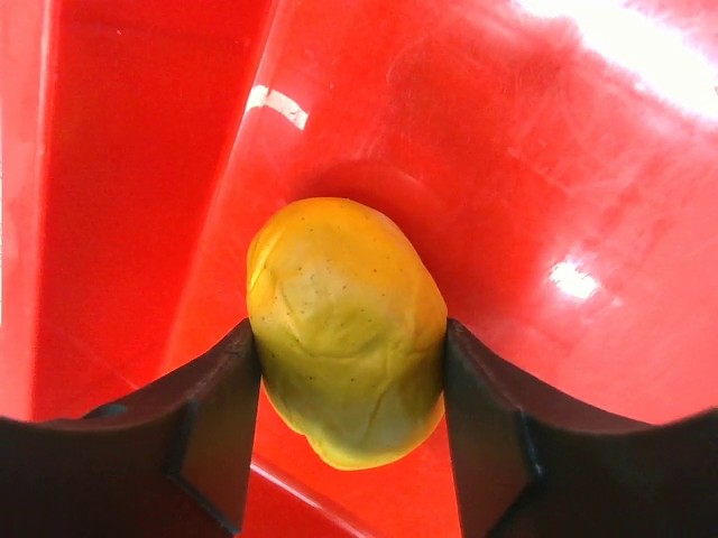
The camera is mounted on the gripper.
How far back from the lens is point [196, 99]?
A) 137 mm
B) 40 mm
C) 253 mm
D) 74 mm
A)
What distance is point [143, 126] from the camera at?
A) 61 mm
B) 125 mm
B)
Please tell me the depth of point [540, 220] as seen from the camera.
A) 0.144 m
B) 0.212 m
A)
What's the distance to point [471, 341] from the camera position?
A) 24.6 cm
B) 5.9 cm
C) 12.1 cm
C)
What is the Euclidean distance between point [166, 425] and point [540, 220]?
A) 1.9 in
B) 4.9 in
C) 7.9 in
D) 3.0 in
B)
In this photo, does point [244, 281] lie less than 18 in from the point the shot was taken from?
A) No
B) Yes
B)
